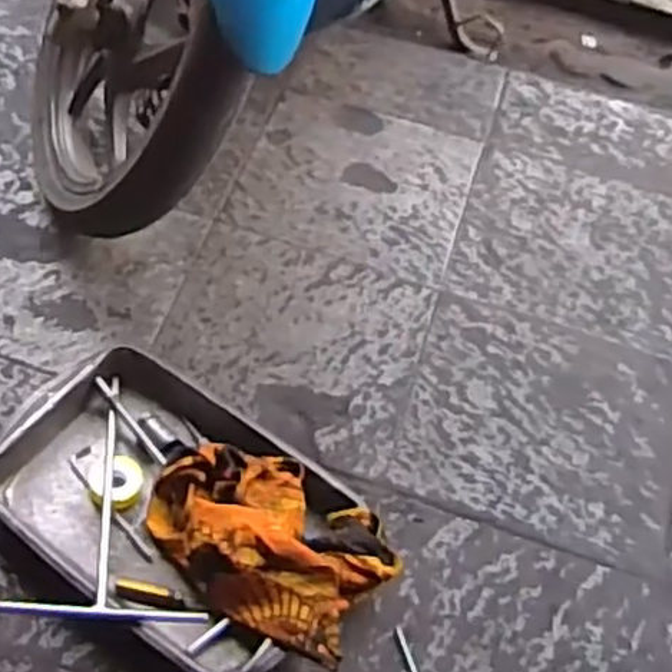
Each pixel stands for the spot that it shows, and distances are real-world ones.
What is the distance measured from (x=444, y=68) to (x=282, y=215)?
40.1 cm

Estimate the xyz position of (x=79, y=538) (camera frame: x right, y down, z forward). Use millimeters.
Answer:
(-256, 202, 888)

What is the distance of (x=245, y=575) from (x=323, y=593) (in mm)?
72

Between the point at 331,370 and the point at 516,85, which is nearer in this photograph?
the point at 331,370

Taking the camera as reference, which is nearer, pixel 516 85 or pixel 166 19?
pixel 166 19

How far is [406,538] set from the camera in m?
0.962

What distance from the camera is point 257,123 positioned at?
1290 millimetres

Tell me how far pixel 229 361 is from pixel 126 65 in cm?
35.4

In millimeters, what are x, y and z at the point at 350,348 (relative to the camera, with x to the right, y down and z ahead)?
(15, 16, 1090)

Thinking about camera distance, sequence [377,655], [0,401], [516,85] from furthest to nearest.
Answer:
[516,85], [0,401], [377,655]

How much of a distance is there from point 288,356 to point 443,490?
0.756 ft

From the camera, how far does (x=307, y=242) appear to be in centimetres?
117.8

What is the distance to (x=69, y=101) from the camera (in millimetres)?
1149

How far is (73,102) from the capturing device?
115.2 cm

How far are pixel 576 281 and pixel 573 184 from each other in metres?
0.174

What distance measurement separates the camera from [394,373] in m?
1.080

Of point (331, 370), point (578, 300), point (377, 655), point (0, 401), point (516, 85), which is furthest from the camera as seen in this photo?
point (516, 85)

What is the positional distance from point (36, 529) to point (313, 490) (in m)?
0.281

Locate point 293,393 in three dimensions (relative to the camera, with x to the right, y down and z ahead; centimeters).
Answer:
(-5.0, 6.5, 103.8)

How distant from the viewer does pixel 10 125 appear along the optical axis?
122.2cm

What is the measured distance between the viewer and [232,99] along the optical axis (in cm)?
90.4

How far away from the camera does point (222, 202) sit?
1196mm

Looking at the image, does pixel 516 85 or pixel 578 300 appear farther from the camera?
pixel 516 85
